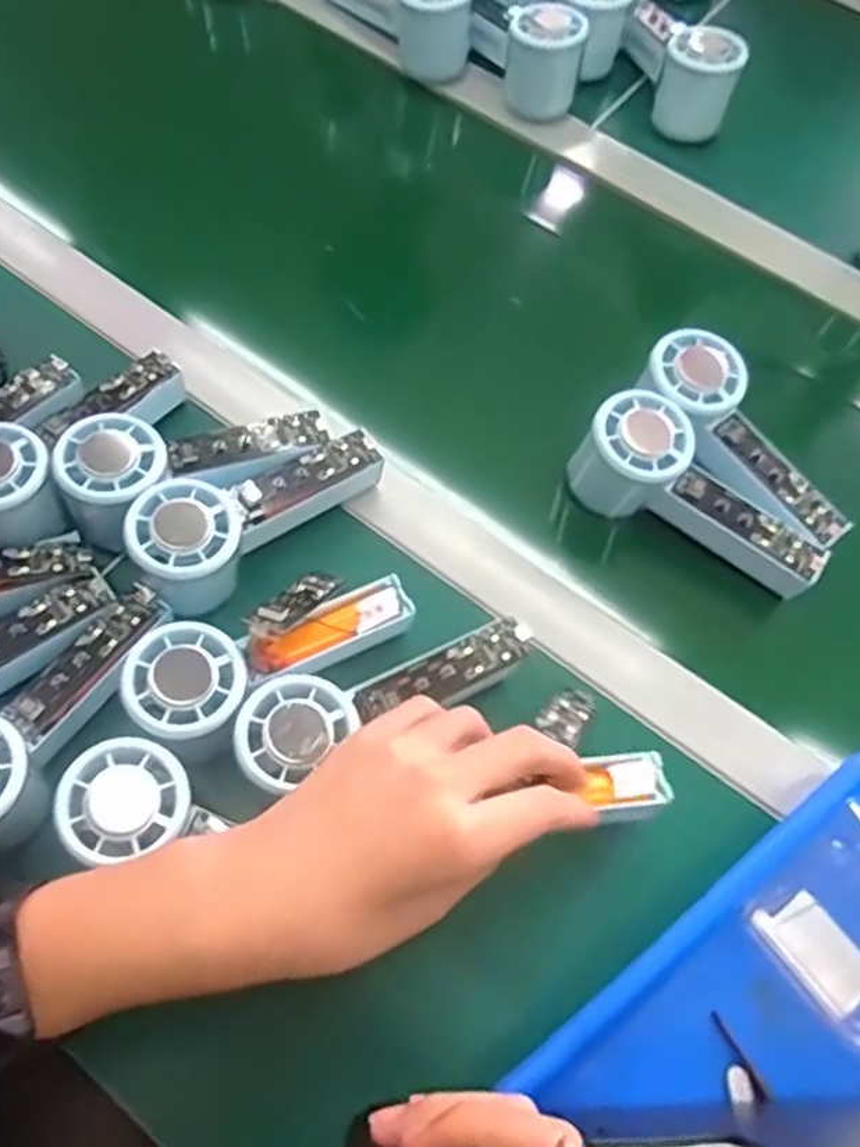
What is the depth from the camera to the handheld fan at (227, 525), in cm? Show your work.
Opposite edges: (155, 592), (362, 430)
Actual size parallel to the image plane ≈ 14.6 cm
Apparent size = √((362 - 155)² + (592 - 430)²) = 263 px
Focal length ≈ 830 px
Depth = focal length · actual size / apparent size = 830 · 14.6 / 263 = 46.1 cm
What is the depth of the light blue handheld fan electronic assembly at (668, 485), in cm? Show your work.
Opposite edges: (585, 435), (829, 557)
Actual size parallel to the image plane ≈ 15.8 cm
Apparent size = √((829 - 585)² + (557 - 435)²) = 273 px
Depth = focal length · actual size / apparent size = 830 · 15.8 / 273 = 48.0 cm
